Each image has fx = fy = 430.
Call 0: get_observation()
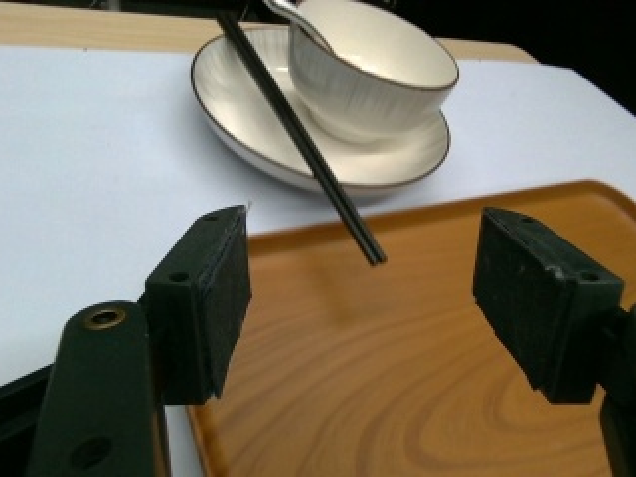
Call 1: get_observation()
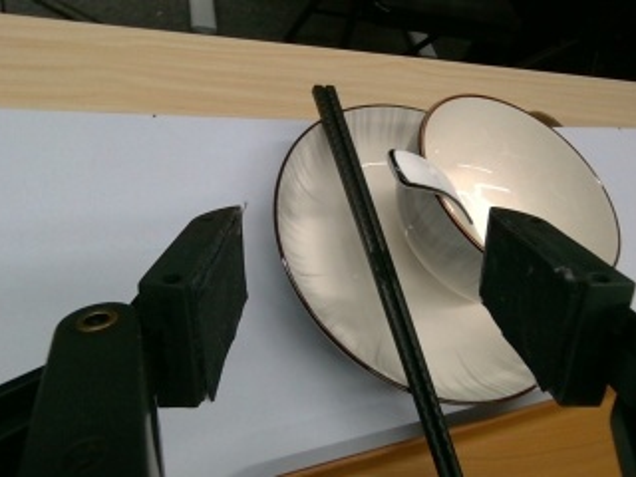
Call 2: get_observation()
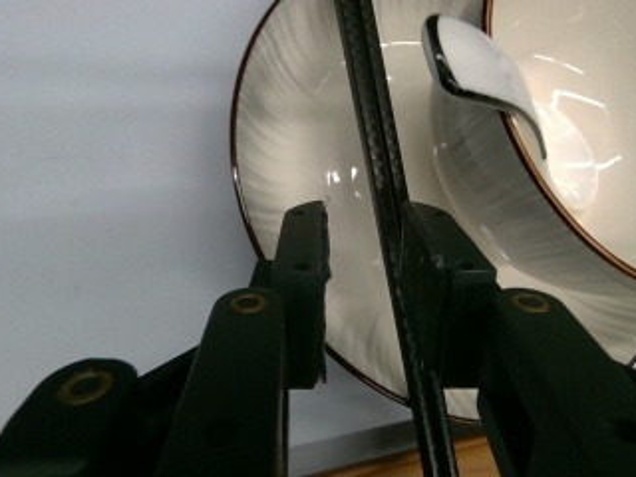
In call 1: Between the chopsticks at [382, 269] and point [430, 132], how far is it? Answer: ~74 mm.
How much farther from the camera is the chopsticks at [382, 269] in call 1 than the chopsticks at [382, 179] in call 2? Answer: 74 mm.
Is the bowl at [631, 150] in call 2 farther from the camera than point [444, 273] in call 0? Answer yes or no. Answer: No.
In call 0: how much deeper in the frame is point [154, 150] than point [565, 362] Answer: ~188 mm.
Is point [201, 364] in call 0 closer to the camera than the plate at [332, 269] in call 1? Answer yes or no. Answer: Yes.
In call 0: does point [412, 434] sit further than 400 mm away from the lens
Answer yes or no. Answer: No.
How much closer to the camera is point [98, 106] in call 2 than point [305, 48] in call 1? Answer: 202 mm.
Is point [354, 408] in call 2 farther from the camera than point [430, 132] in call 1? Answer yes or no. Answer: No.
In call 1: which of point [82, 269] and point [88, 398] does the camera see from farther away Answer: Point [82, 269].
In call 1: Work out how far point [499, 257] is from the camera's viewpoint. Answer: ~96 mm.
